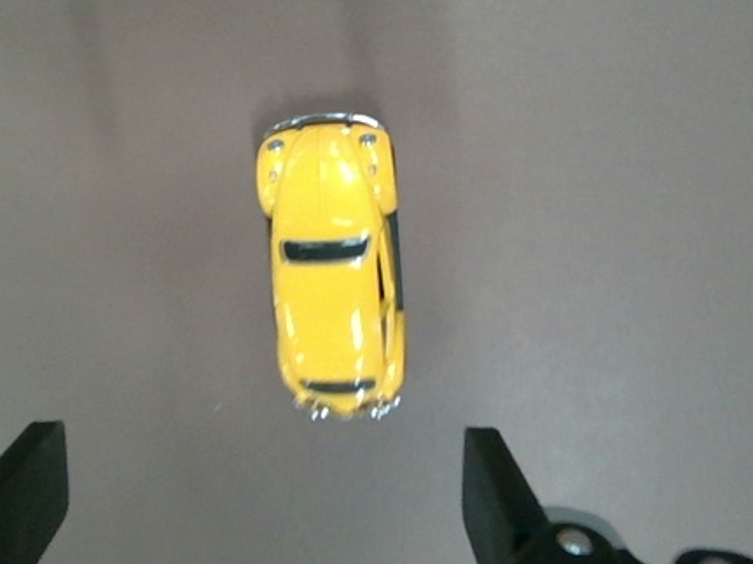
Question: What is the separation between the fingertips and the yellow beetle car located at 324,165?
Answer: 3.5 inches.

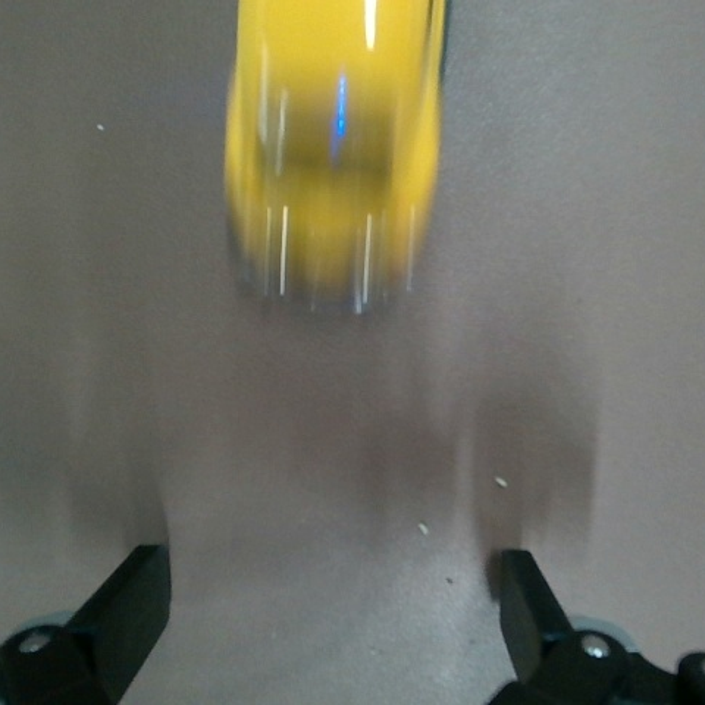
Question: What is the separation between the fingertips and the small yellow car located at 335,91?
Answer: 4.9 inches.

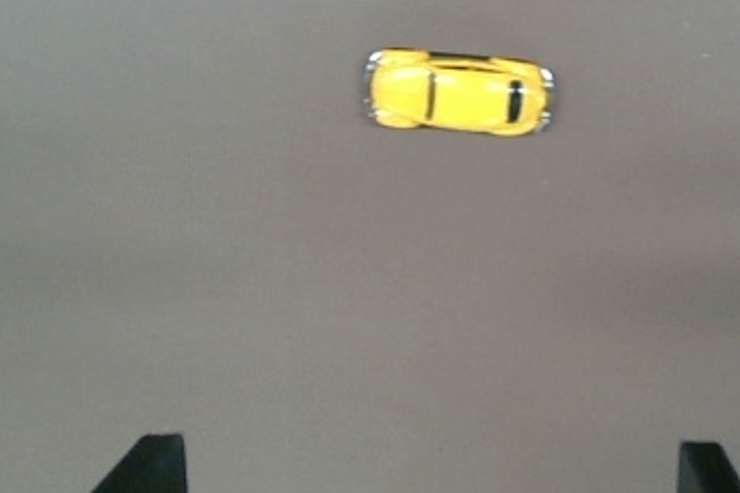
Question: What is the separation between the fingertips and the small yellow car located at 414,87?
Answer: 13.7 inches.

